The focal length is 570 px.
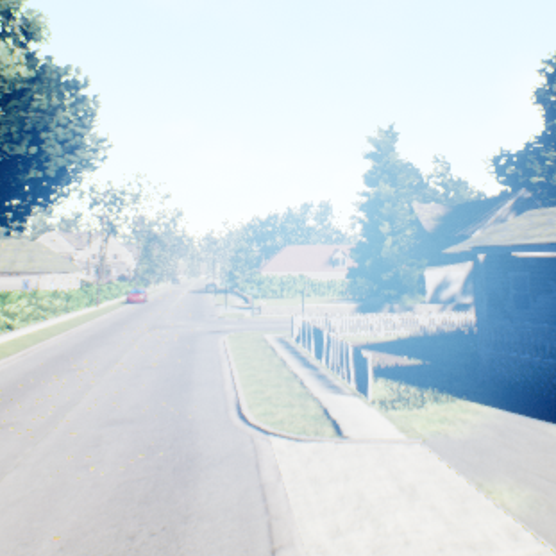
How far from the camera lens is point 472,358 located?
80.3ft

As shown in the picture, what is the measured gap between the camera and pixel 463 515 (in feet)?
30.3

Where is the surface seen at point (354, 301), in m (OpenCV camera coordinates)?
(9.24, 2.14, 68.72)

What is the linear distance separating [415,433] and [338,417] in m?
2.07

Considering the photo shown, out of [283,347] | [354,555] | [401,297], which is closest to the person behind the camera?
[354,555]

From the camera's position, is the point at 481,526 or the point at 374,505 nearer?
the point at 481,526

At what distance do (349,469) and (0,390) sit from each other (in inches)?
490

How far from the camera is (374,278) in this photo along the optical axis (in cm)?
4903

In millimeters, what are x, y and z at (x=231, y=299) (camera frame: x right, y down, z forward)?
(-5408, 1914, 72061)

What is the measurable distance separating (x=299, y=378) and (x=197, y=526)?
36.2ft

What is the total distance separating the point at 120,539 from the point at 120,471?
2.81m

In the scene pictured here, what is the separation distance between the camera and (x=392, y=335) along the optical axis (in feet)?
107

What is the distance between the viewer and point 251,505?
983 cm

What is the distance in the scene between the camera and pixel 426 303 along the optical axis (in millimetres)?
52387

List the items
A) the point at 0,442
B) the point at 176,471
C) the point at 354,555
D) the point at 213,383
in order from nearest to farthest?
the point at 354,555
the point at 176,471
the point at 0,442
the point at 213,383

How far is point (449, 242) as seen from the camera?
5840 centimetres

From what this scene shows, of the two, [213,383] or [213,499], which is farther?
[213,383]

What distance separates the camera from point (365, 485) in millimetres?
10411

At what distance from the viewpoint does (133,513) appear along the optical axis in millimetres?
9628

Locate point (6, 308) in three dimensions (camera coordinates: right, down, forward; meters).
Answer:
(-16.41, 1.41, 37.03)

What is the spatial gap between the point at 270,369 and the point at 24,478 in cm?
1129

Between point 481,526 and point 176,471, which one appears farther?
point 176,471

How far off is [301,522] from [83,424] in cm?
760
